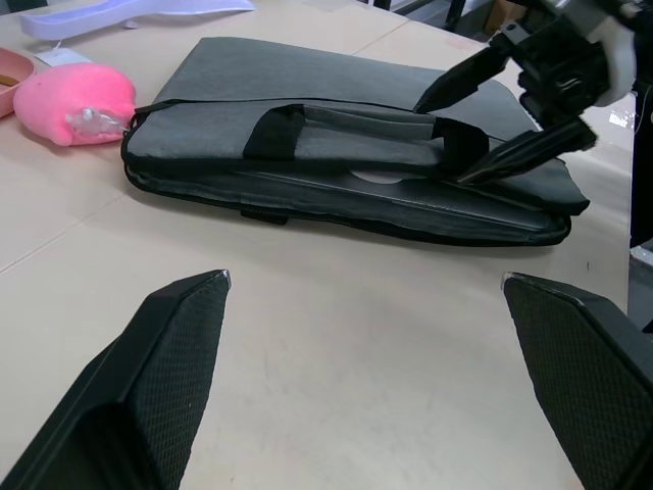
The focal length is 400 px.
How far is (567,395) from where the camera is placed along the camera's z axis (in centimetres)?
7.4

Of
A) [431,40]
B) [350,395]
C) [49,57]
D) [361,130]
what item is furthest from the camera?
[431,40]

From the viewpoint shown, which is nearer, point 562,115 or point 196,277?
point 196,277

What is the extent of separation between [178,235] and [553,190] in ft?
0.954

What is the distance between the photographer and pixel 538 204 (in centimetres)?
30.6

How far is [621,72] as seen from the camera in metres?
0.226

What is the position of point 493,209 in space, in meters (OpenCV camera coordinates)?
(0.128, -0.026, 0.308)

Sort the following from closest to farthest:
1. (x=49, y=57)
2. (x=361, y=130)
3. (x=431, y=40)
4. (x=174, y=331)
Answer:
(x=174, y=331), (x=361, y=130), (x=49, y=57), (x=431, y=40)

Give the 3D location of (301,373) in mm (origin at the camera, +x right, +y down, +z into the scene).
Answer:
(-15, 76, 237)

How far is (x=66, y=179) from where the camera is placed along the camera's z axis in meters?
0.339

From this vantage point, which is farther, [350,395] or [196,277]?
[350,395]

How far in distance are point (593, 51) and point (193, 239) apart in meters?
0.285

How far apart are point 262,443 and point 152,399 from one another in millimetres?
167

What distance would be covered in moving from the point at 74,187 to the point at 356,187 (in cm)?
23.4

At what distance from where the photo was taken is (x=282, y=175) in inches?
11.67

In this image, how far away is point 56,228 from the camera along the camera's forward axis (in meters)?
0.301

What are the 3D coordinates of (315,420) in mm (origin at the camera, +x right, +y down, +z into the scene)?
(-6, 96, 219)

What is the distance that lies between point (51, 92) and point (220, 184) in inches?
6.71

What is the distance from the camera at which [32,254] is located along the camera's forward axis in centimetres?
28.2

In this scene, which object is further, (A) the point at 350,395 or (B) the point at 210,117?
(B) the point at 210,117

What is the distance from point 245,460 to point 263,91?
29.9 centimetres

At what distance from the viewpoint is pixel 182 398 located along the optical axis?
0.071 meters

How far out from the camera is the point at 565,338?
7.6 cm
